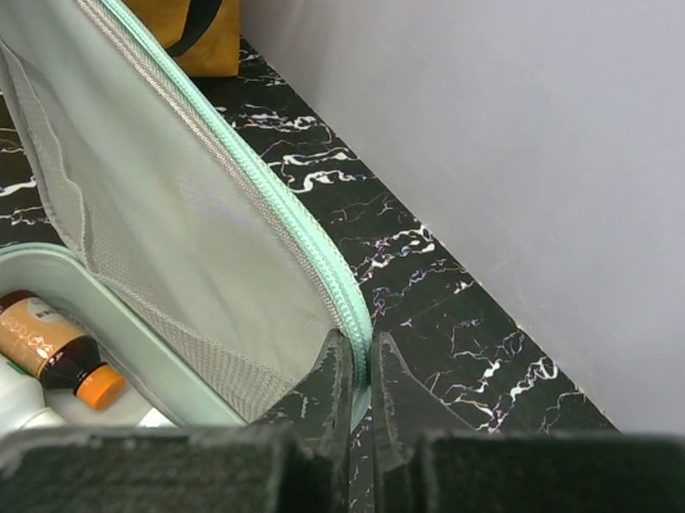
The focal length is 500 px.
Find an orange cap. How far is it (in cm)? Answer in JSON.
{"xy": [103, 385], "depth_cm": 34.4}
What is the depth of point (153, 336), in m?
0.346
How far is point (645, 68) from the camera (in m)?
0.414
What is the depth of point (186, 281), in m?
0.236
